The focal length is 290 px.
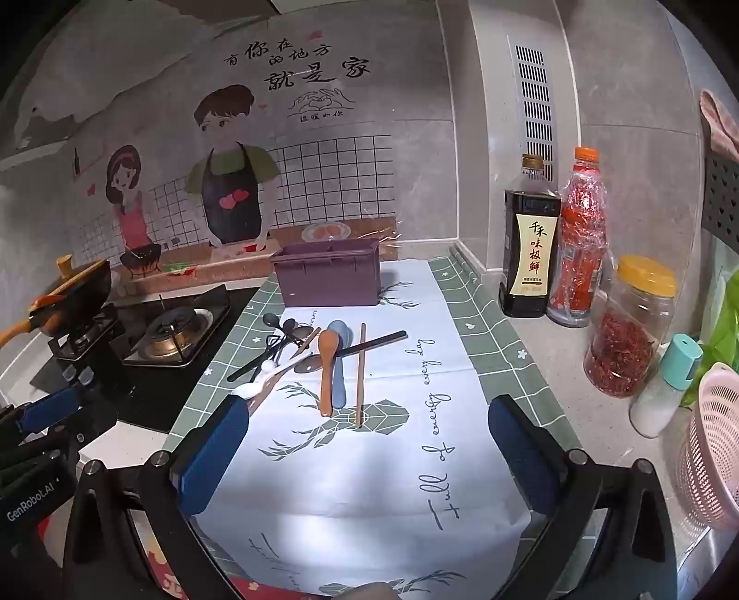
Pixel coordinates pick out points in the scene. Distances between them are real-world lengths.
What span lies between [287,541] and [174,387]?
0.963ft

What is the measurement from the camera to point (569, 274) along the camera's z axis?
357 mm

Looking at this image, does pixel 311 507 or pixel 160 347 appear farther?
pixel 160 347

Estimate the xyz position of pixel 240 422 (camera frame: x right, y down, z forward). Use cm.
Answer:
(-5.0, 4.2, 9.7)

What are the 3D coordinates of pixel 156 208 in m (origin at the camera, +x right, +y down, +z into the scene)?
(-0.600, -0.297, 0.600)

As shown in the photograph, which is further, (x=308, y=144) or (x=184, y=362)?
(x=308, y=144)

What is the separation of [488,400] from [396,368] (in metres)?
0.128

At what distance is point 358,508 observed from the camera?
8.05 inches

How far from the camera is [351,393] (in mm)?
334

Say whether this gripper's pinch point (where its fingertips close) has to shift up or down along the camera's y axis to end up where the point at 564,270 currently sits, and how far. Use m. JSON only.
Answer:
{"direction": "up", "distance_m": 0.103}

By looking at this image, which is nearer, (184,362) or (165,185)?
(184,362)

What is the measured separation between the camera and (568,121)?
0.320 meters

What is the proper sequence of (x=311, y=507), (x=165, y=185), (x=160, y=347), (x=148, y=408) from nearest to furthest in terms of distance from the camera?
(x=311, y=507), (x=148, y=408), (x=160, y=347), (x=165, y=185)

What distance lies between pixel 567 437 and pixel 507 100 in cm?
48.5

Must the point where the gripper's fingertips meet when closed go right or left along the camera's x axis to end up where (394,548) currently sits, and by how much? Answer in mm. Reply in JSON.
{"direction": "right", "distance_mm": 19}

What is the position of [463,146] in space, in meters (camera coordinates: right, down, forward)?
(0.198, -0.351, 0.497)

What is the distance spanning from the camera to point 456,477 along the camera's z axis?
22.1cm

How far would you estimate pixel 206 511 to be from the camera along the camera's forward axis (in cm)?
19.1

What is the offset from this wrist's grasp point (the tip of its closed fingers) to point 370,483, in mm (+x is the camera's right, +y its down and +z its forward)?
(1, 120, 99)

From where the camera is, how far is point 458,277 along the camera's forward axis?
0.558 metres

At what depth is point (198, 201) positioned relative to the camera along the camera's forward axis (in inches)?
23.65

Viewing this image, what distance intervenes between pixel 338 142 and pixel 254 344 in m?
0.455

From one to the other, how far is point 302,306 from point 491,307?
1.115ft

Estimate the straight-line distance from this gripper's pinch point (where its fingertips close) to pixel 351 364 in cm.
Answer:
25.4

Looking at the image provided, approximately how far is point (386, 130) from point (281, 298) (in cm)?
43.1

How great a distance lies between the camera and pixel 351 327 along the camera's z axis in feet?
1.505

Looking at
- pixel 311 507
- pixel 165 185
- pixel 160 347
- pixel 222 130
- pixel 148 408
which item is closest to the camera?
pixel 311 507
